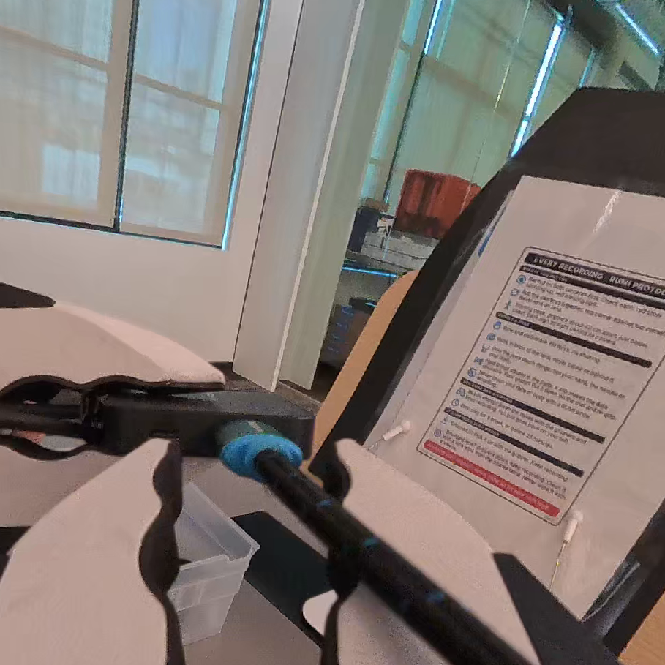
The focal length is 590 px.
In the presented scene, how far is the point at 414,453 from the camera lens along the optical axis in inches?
19.51

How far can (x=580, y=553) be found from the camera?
1.314 feet

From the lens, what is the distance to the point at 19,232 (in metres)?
2.798

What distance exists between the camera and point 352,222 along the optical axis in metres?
3.872

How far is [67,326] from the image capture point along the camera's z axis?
0.571 ft

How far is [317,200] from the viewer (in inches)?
140.42

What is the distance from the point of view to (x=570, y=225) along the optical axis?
1.635 ft

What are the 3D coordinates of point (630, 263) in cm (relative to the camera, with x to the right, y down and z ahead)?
(20.1, -3.5, 46.3)

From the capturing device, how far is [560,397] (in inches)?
17.84

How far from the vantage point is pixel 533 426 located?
1.494 feet
